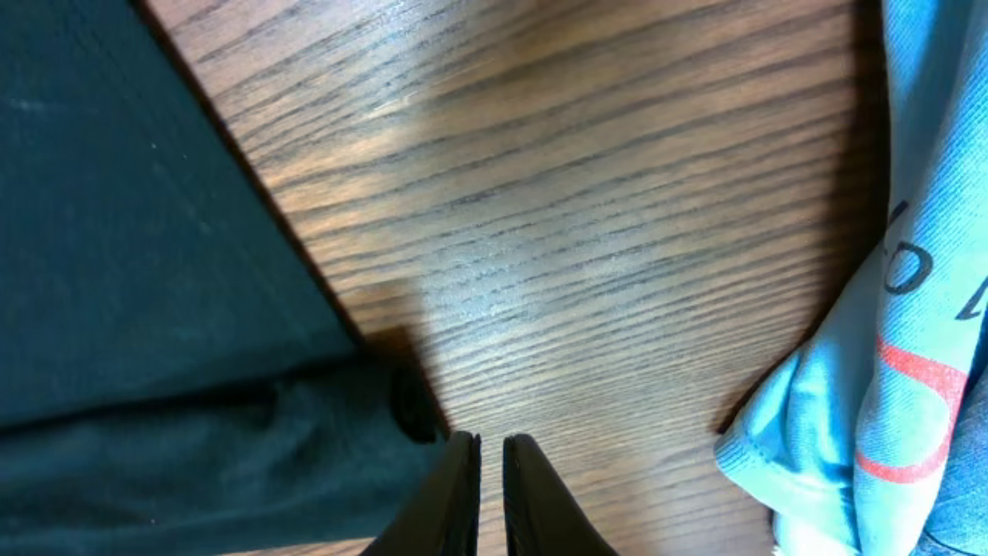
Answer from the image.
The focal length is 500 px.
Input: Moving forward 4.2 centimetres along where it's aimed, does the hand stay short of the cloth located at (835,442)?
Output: Yes.
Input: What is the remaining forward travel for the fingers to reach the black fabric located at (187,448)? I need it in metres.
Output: About 0.076 metres.
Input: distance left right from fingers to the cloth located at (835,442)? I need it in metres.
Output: Right: 0.115 metres.
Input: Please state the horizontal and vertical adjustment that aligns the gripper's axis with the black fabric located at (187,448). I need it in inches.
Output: Left: 4.7 inches, then down: 2.8 inches.
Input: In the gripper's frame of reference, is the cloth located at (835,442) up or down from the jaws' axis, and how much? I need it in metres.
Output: Down: 0.048 metres.
